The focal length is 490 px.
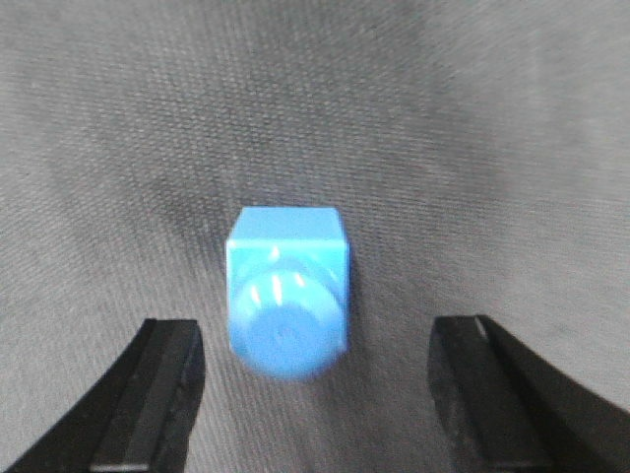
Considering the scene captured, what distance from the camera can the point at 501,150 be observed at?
0.151 metres

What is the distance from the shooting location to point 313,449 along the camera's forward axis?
0.180m

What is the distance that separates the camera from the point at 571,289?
0.163m

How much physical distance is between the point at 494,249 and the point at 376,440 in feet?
0.268

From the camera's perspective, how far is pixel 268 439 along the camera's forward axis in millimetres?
179

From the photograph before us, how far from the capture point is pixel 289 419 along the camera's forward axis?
177 millimetres

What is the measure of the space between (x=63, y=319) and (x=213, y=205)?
6.5cm

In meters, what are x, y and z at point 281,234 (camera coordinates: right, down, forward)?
(-0.008, 0.003, 0.128)

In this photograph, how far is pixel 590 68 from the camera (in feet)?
0.470

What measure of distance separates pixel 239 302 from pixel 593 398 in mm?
69

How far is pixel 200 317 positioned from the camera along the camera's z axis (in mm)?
166

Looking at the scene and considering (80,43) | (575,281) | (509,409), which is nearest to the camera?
(509,409)

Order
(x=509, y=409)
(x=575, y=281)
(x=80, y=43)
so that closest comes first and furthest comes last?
(x=509, y=409), (x=80, y=43), (x=575, y=281)

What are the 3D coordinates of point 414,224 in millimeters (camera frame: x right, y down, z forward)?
(33, 1, 158)

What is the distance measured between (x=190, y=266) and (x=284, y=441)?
0.074m

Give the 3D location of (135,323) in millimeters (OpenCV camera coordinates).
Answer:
(-60, 34, 166)

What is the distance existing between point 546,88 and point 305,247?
0.088 m

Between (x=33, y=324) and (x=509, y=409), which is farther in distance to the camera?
(x=33, y=324)

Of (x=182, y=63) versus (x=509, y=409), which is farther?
(x=182, y=63)

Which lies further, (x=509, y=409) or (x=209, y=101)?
(x=209, y=101)

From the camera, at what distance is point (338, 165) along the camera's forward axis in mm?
152

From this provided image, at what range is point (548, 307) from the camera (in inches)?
6.50
